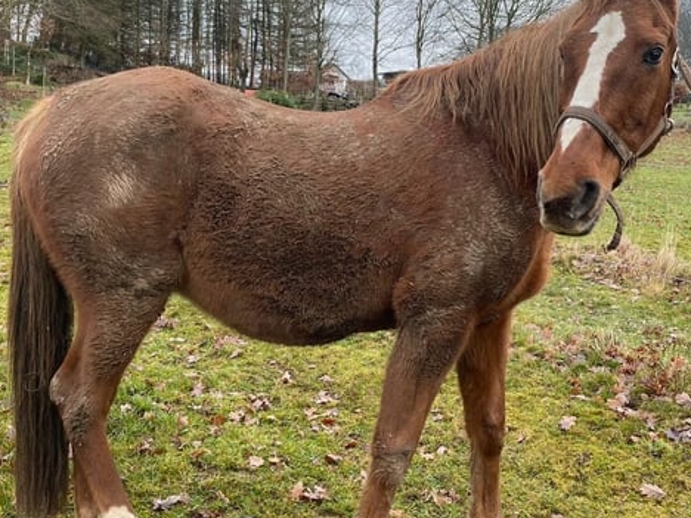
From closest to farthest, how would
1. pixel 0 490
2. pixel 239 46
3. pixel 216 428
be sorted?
pixel 0 490 < pixel 216 428 < pixel 239 46

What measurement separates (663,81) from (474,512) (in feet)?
7.55

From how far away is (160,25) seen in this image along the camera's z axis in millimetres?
36681

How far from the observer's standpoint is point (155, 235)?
8.92 feet

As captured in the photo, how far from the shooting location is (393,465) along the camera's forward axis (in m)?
2.77

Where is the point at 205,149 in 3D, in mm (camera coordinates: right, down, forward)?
(-627, -495, 2732)

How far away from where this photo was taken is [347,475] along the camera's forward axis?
3887 millimetres

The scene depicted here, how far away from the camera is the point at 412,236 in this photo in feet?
8.62

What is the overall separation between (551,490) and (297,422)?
178 centimetres

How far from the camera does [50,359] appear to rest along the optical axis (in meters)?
3.12

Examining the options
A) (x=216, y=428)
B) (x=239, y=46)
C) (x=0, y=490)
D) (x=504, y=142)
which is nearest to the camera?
(x=504, y=142)

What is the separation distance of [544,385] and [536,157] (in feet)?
10.4

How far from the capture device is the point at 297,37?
33.9m

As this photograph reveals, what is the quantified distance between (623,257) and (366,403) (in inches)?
224

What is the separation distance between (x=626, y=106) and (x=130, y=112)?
82.4 inches

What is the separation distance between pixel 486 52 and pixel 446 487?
257 cm

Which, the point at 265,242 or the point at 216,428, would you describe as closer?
the point at 265,242

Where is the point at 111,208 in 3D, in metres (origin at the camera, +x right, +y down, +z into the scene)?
(-1.02, -0.22, 2.67)

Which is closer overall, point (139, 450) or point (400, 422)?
point (400, 422)

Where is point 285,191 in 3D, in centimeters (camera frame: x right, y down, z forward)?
(-26, -30, 268)

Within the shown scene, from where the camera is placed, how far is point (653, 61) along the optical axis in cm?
233

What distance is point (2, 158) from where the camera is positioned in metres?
13.6

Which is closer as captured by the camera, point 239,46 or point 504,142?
point 504,142
